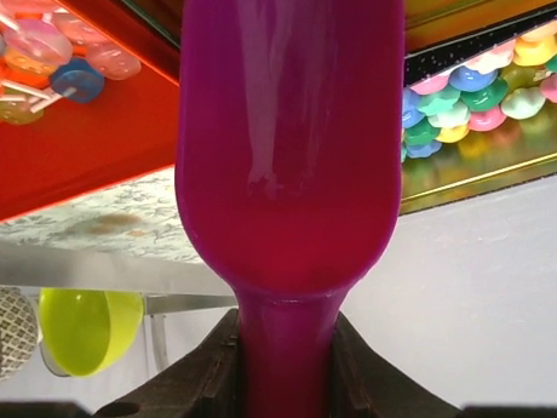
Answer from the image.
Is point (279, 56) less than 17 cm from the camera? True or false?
True

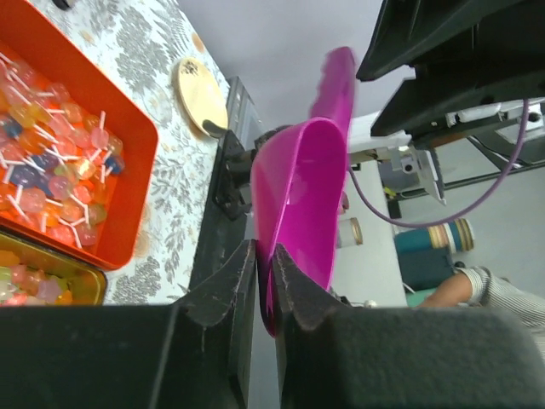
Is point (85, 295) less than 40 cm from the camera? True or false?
True

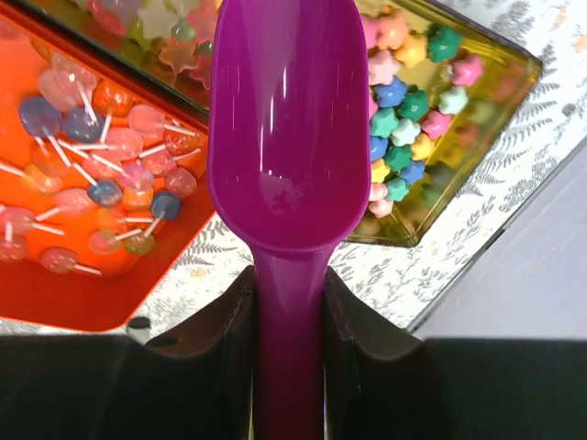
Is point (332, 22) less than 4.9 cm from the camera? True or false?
False

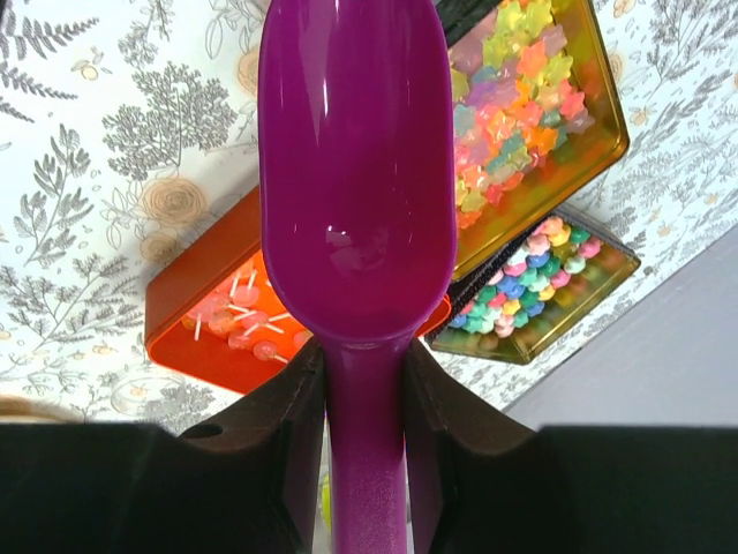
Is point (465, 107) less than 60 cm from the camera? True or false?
True

